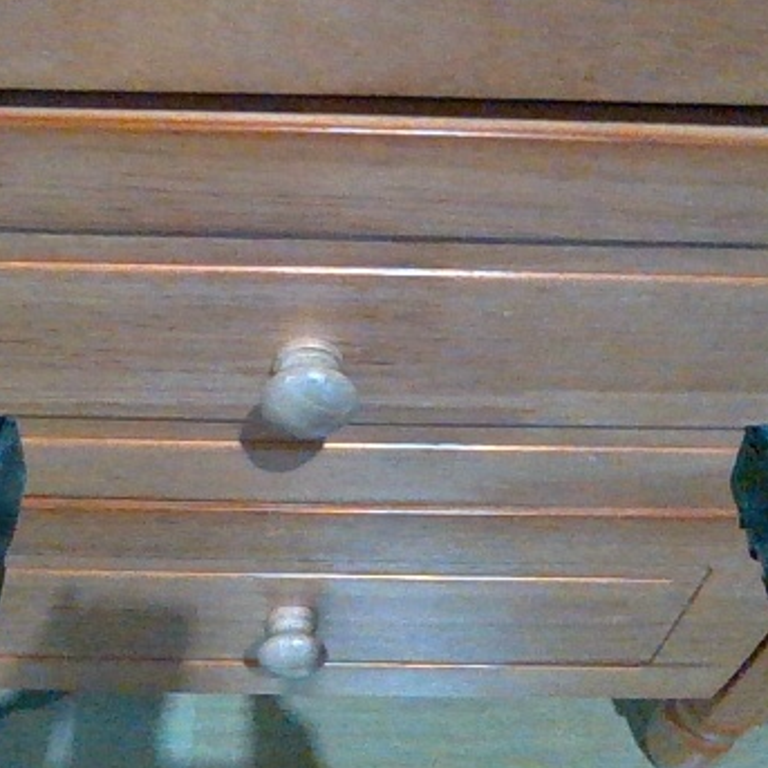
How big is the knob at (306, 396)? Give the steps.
Physical span ≈ 2.6 cm
Opposite edges: (283, 348), (325, 437)
Apparent span = √((325 − 283)² + (437 − 348)²) = 98 px
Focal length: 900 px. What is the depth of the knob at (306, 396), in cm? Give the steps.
Distance from the camera = focal length × physical span / apparent span = 900 × 2.6 / 98 = 23.9 cm
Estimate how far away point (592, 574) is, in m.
0.309
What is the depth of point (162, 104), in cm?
19.3
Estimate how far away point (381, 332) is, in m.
0.232
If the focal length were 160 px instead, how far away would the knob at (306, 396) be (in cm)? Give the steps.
Distance from the camera = focal length × physical span / apparent span = 160 × 2.6 / 98 = 4.2 cm
